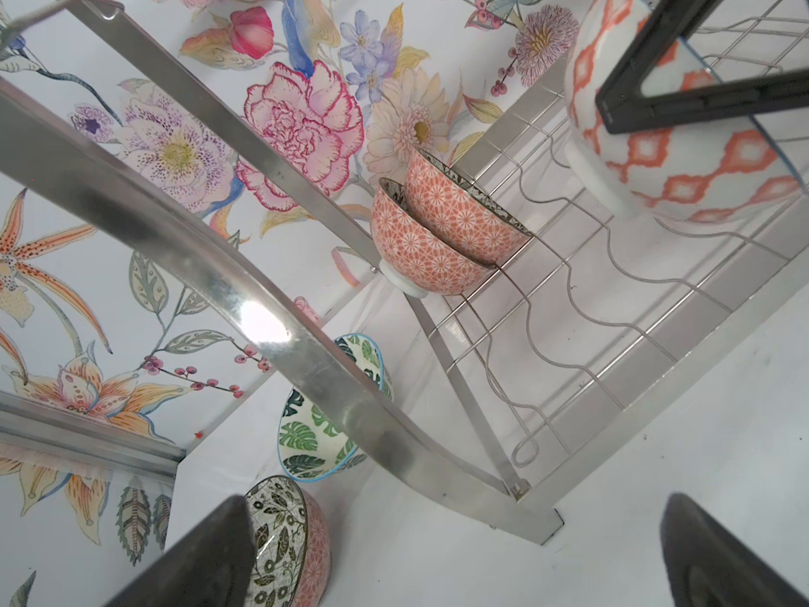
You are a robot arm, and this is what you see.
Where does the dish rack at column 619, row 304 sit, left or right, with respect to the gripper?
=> Right, I think.
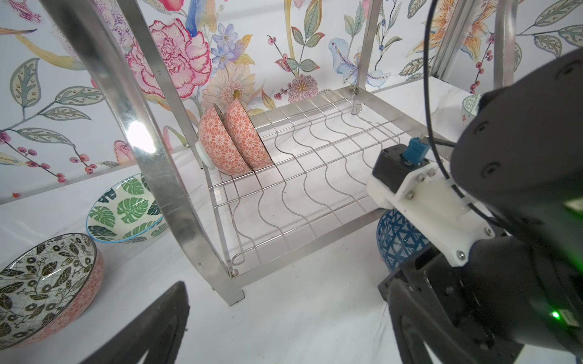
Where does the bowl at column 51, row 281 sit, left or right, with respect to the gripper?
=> Left, I think.
